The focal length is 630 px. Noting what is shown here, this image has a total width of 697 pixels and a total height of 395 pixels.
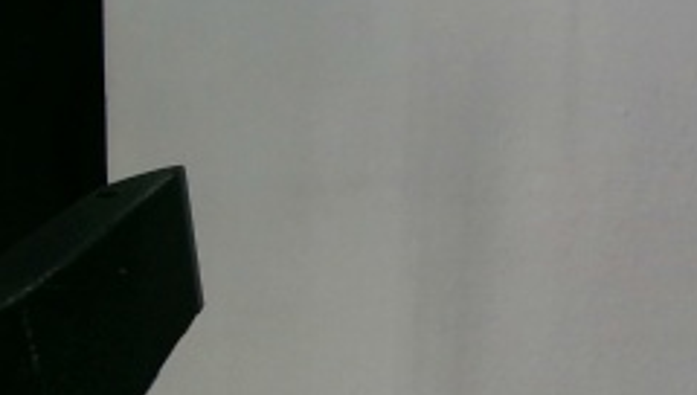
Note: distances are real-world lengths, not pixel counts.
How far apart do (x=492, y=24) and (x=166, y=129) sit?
115 mm

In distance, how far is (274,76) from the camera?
0.215 metres

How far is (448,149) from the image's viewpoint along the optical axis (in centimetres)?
20.7

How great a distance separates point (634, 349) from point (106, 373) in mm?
178

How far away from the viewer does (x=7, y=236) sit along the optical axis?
12.19 inches

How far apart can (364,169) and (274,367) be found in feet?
0.243

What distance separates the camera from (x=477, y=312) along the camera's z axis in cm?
21.2

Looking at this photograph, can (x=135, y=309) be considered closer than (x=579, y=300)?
Yes

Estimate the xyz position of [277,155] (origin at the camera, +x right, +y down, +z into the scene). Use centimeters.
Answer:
(-2.3, -1.5, 21.8)

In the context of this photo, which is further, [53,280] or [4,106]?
[4,106]

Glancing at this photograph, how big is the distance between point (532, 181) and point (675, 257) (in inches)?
2.12

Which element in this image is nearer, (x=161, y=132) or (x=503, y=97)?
(x=503, y=97)

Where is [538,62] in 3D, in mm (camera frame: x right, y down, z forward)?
(63, -44, 199)

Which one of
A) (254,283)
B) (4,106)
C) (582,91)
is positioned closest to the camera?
(582,91)

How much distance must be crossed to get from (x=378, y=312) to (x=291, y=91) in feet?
0.262

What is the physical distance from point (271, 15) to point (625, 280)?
148 mm

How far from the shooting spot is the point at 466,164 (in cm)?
20.7

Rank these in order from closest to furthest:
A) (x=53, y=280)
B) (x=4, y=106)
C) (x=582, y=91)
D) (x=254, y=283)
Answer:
(x=53, y=280), (x=582, y=91), (x=254, y=283), (x=4, y=106)

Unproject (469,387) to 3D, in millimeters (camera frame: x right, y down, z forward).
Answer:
(41, 64, 215)

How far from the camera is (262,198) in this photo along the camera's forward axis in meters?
0.220

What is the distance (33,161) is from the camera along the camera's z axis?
0.990ft

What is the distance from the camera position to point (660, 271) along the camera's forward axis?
0.655 ft

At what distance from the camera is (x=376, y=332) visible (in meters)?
0.218
